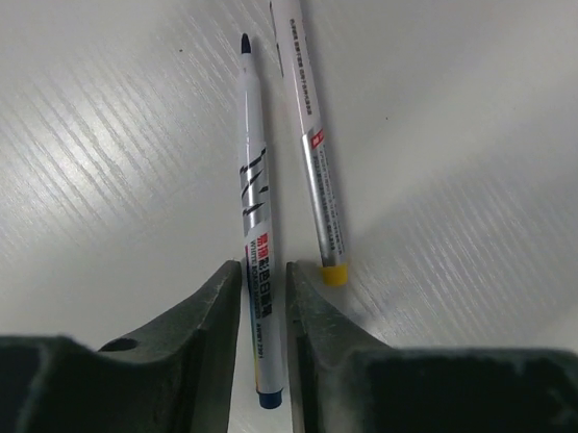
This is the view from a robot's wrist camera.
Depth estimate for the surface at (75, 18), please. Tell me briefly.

5.5 inches from the camera.

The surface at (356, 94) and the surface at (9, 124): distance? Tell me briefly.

Estimated: 5.0 inches.

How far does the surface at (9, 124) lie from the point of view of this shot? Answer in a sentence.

The camera is 5.8 inches from the surface at (9, 124).

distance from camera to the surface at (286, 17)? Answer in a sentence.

The camera is 5.2 inches from the surface at (286, 17).

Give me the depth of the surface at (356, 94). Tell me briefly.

About 5.5 inches from the camera.

